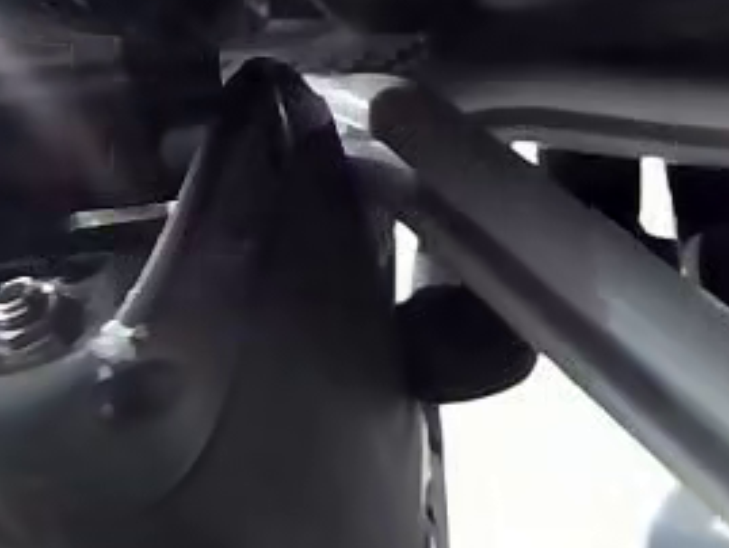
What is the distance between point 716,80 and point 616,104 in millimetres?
12

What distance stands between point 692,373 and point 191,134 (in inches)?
1.81

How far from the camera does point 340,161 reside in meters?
0.077

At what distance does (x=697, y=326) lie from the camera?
2.80 inches

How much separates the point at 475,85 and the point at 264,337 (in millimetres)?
37

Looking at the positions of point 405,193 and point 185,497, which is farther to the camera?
point 405,193

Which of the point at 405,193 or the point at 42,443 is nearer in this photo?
the point at 42,443

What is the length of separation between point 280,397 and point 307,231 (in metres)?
0.014

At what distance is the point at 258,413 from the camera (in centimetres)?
6.3

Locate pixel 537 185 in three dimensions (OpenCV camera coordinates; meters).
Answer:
(0.017, -0.009, 0.080)

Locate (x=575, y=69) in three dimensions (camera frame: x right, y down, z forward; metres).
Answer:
(0.022, -0.021, 0.082)

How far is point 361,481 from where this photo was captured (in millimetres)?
79

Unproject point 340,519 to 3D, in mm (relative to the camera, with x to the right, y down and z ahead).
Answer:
(-2, 21, 75)

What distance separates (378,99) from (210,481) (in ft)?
0.141

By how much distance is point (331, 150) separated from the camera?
7.5 cm

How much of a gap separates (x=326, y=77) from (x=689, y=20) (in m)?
0.037

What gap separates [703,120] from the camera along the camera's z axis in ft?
0.288

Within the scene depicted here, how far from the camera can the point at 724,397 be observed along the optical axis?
68 mm

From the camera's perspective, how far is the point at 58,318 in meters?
0.060

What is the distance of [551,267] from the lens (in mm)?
76
